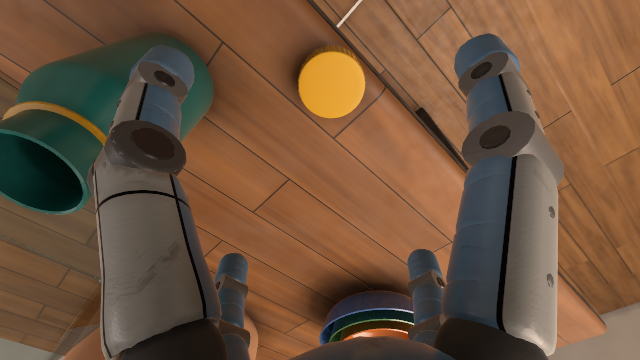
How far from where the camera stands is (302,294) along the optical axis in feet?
1.264

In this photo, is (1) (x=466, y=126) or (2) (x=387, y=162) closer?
(2) (x=387, y=162)

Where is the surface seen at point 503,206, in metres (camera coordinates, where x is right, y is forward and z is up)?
(0.032, 0.050, -0.005)

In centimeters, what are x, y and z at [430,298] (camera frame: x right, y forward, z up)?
(4.8, 12.2, -5.1)

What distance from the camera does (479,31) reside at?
3.029 ft

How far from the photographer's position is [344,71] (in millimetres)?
194

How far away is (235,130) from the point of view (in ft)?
0.793

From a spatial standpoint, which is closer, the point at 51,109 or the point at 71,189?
the point at 51,109

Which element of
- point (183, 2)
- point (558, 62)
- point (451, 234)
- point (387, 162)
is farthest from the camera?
point (558, 62)

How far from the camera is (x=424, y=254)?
0.484 feet

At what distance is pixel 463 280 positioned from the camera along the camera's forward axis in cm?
4.7

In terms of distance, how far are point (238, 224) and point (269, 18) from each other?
0.668 feet

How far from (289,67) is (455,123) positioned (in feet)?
3.510

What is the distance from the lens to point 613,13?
0.888 m

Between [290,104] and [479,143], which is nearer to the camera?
[479,143]

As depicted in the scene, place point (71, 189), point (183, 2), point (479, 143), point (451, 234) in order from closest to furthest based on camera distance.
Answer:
point (479, 143) → point (71, 189) → point (183, 2) → point (451, 234)

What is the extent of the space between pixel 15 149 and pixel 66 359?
31.5 cm

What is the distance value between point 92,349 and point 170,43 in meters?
0.327

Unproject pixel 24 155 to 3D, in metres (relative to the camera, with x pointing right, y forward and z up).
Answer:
(-0.136, 0.130, 0.011)

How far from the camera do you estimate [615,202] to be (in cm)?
133.8

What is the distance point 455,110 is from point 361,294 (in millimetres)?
960

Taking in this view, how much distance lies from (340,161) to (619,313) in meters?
2.671

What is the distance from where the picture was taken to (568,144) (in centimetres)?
116.1
